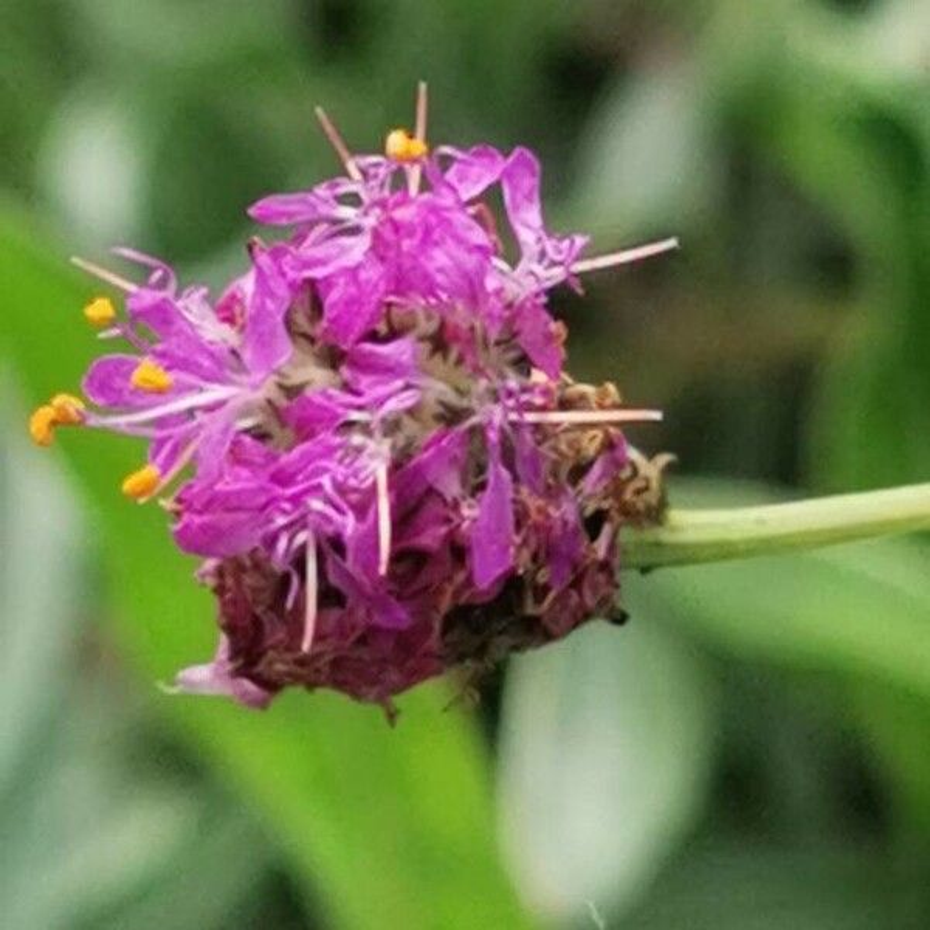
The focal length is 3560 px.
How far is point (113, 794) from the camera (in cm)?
17.9
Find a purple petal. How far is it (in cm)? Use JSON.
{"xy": [493, 526], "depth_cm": 8.9}
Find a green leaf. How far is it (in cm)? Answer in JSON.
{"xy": [602, 763], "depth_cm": 15.6}
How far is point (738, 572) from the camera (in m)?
0.150
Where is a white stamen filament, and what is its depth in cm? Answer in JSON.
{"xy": [168, 408], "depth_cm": 9.4}
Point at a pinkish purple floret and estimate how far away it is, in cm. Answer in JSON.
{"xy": [377, 434], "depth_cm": 9.0}
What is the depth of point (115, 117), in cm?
20.0
